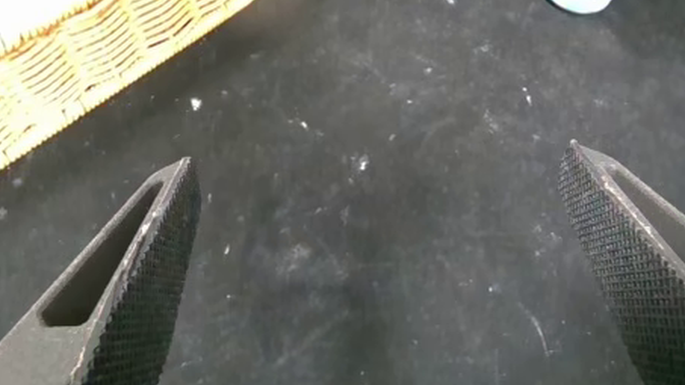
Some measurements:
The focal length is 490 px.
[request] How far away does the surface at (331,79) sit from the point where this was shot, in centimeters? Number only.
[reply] 26.1
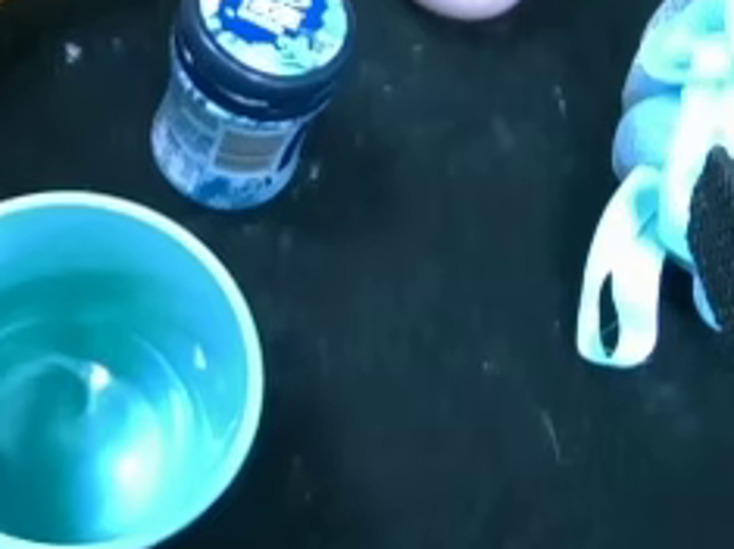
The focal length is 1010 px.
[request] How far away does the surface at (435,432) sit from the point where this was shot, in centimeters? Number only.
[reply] 32.1
